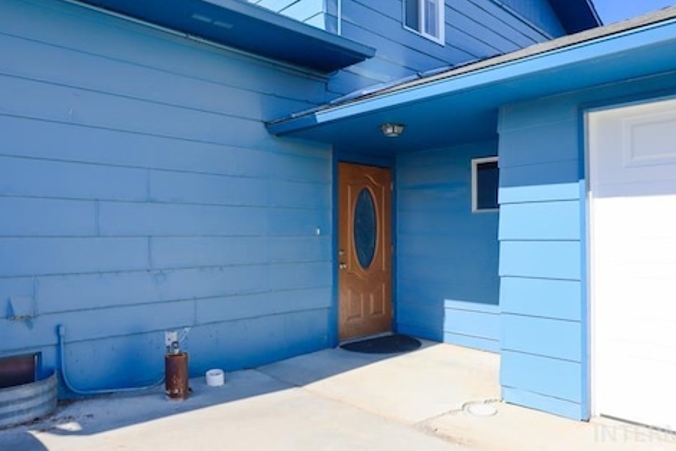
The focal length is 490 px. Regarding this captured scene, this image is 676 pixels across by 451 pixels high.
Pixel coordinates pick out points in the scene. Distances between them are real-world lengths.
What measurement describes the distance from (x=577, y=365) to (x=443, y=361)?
1681 millimetres

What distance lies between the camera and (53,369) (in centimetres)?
353

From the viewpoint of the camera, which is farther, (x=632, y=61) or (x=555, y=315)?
(x=555, y=315)

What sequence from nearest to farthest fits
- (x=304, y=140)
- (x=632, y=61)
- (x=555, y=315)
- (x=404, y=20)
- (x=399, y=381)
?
(x=632, y=61)
(x=555, y=315)
(x=399, y=381)
(x=304, y=140)
(x=404, y=20)

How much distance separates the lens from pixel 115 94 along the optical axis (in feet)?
12.6

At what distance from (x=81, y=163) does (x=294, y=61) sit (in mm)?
2321

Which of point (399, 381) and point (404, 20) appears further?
point (404, 20)

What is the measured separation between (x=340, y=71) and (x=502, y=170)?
2.57m

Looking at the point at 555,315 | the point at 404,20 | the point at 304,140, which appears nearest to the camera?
the point at 555,315

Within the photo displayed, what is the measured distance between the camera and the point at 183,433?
306 cm

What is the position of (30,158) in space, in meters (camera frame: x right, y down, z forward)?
(-2.17, -0.47, 3.45)

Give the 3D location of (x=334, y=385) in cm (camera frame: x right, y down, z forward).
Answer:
(-3, 133, 406)

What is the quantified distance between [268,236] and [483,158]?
2427mm

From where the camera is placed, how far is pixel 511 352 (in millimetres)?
3588

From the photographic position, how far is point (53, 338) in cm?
353

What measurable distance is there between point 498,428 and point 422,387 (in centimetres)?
92

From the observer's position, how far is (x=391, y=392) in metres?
3.86

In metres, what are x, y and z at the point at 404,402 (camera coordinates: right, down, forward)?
(0.50, 1.32, 3.62)

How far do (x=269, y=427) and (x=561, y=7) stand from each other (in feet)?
31.6

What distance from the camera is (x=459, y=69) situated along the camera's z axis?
140 inches

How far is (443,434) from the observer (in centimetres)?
305

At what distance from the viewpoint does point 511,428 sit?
124 inches

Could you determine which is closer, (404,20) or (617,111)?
(617,111)
